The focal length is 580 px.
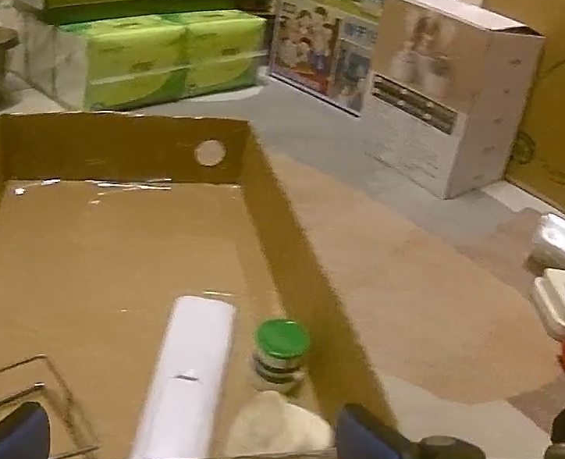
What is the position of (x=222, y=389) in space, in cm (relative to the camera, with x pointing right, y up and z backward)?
(-3.2, -8.7, -30.7)

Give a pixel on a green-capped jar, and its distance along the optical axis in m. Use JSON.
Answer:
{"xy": [278, 352], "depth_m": 0.305}

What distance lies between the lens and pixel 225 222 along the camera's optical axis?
46.2 cm

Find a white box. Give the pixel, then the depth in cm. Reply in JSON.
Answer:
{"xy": [453, 89], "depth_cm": 53.4}

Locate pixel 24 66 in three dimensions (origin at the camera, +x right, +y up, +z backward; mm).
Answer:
(-313, 208, -652)

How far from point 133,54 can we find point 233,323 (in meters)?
0.367

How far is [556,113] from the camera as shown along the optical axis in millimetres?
590

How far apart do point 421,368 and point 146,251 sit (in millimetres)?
209

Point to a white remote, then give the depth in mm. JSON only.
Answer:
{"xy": [187, 378], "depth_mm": 298}

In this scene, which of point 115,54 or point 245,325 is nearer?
point 245,325

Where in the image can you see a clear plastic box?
(34,376)

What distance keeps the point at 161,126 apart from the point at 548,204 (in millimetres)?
440

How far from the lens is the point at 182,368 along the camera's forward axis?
0.305 metres

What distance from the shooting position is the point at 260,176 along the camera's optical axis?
45.1cm

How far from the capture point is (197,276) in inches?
15.67

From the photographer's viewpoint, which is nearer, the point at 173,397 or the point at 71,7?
the point at 173,397

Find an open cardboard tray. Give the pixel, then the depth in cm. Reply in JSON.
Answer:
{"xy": [289, 214], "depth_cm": 38.4}

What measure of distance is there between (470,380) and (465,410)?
0.029m

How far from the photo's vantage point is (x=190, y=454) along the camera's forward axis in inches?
10.09

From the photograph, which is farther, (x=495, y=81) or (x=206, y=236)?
(x=495, y=81)

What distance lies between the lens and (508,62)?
0.531 meters

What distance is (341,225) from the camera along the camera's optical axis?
49.7 cm
